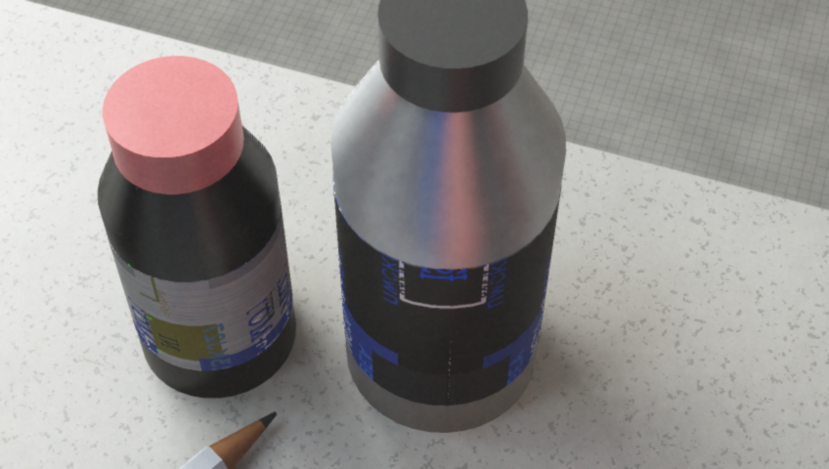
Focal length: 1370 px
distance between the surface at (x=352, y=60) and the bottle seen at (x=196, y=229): 1020 mm
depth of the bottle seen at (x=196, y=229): 311 mm
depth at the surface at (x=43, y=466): 356 mm
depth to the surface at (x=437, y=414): 354 mm
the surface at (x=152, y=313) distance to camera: 338 mm
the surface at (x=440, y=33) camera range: 269 mm
